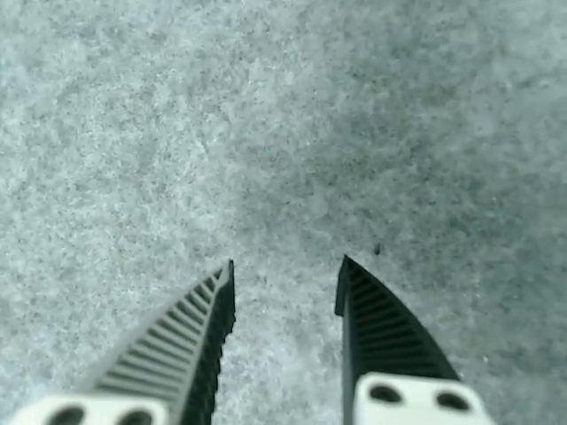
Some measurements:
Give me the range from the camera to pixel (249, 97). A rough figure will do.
Roughly 15 cm
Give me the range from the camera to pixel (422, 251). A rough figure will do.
Roughly 14 cm
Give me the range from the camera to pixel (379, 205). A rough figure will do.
Roughly 14 cm
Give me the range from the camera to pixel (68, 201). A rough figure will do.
Roughly 16 cm
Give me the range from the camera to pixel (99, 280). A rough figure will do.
Roughly 16 cm
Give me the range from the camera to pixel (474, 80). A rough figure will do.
Roughly 13 cm
